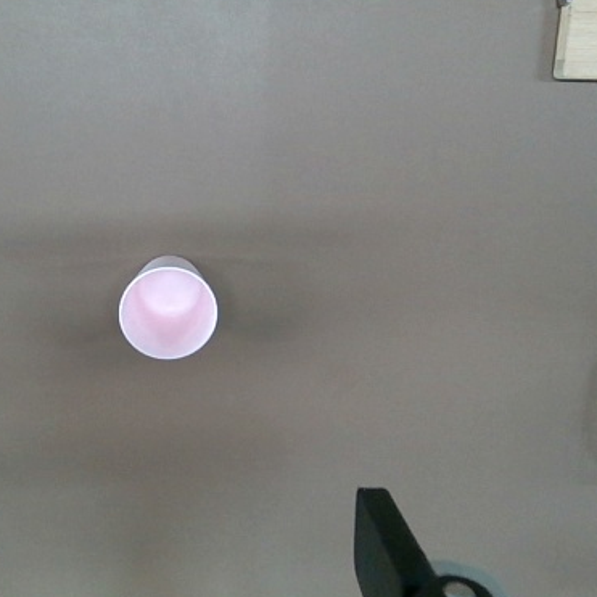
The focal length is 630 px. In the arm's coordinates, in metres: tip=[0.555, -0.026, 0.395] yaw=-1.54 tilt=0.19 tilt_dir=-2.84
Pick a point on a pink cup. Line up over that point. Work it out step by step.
Pink cup: pixel (168, 306)
Spot straight below the gripper: (177, 213)
Offset right in the image ≈ -0.010 m
Offset up in the image ≈ -0.080 m
Image right, in the arm's axes = (cos(yaw), sin(yaw)) = (cos(-1.54), sin(-1.54)) = (0.031, -1.000)
Image up, in the arm's axes = (-sin(yaw), cos(yaw)) = (1.000, 0.031)
Move = offset right × image right + offset up × image up = -0.010 × (0.031, -1.000) + (-0.080) × (1.000, 0.031) = (-0.080, 0.008) m
Target = tip + move = (0.555, -0.026) + (-0.080, 0.008) = (0.475, -0.018) m
Length of the move = √((-0.080)² + 0.008²) = 0.080 m
Lined up before moving (within 0.02 m)? 0.080 ≥ 0.02, so no
